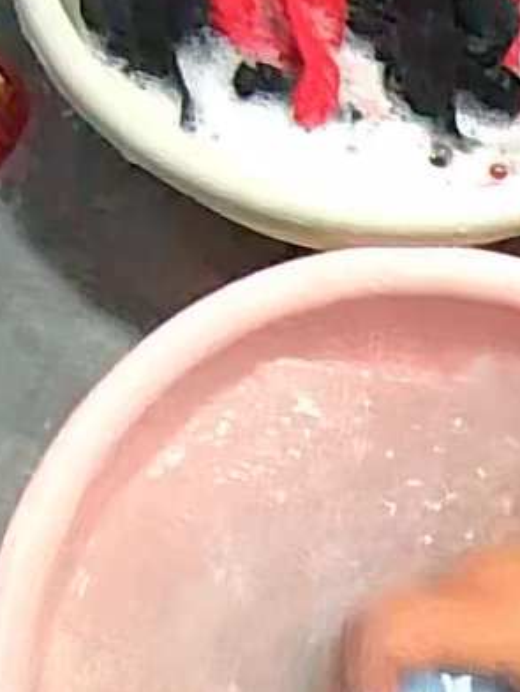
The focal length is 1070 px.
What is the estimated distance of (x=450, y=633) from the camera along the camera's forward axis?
33.9 cm

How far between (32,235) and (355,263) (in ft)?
0.764

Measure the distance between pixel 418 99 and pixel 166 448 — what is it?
24.4cm

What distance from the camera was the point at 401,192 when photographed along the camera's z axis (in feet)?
1.929

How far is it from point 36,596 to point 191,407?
4.17 inches

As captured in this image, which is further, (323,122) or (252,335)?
(323,122)

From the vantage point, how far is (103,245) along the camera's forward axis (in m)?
0.628

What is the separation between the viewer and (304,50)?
594mm

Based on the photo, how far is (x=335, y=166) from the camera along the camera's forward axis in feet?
1.934

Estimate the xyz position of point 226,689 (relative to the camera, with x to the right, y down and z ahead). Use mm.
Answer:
(-13, 129, 434)

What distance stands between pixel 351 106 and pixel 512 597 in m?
0.319

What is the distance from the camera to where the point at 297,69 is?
0.591m

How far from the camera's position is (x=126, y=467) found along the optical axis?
49.5 centimetres

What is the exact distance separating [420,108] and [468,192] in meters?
0.055

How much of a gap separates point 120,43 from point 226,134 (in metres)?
0.084

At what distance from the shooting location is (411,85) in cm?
59.2

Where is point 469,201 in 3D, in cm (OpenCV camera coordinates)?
(11.6, -8.0, 58.5)

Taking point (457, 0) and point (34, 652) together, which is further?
point (457, 0)

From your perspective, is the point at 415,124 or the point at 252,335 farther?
the point at 415,124

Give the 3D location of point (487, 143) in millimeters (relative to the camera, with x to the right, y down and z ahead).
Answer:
(127, -113, 585)

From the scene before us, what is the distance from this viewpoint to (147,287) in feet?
2.027
